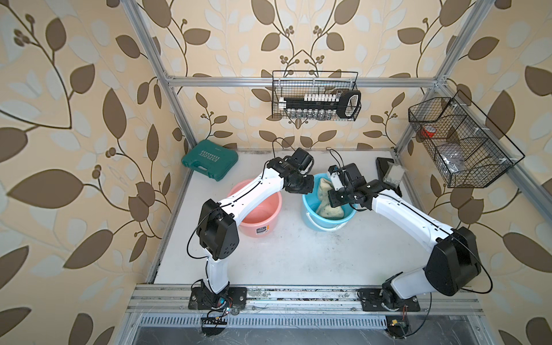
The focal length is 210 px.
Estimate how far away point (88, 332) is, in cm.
60.2
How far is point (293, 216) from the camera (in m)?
0.96
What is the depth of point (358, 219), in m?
0.95
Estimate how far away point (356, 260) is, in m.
0.84
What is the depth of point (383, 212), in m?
0.56
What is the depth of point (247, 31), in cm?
80.1
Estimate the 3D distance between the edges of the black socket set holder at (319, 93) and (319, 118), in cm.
10.1
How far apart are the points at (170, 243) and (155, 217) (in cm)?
12.5
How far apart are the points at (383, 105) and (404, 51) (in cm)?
25.5
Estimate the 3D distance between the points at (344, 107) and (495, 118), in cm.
48.1
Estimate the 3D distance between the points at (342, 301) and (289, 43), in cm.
99.1
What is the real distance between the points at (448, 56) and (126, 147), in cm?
126.5
